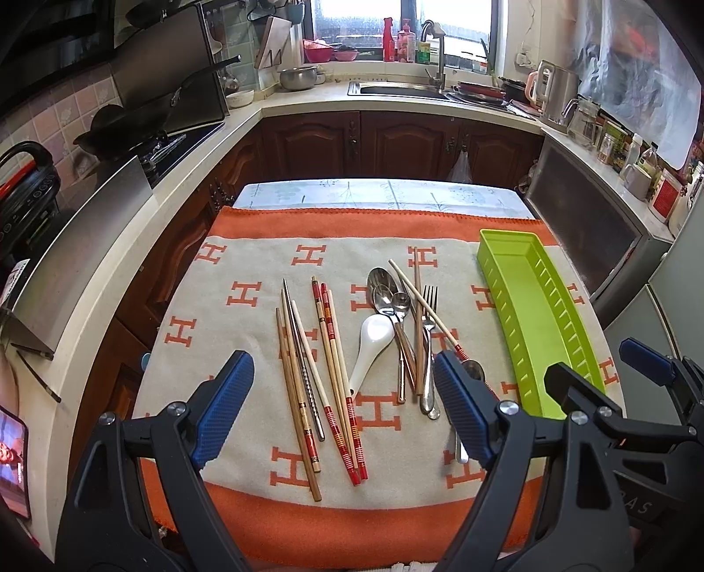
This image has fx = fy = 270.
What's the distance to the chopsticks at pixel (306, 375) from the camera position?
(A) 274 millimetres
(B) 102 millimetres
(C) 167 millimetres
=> A
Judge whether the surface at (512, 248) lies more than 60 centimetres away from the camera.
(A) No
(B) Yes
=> A
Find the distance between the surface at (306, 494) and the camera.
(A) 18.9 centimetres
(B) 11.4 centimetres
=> A
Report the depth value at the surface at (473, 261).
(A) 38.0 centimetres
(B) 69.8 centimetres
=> A
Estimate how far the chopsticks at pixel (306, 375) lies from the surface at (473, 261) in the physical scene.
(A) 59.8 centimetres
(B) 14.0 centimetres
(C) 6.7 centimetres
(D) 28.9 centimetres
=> D
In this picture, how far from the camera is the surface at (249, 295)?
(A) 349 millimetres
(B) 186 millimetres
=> A
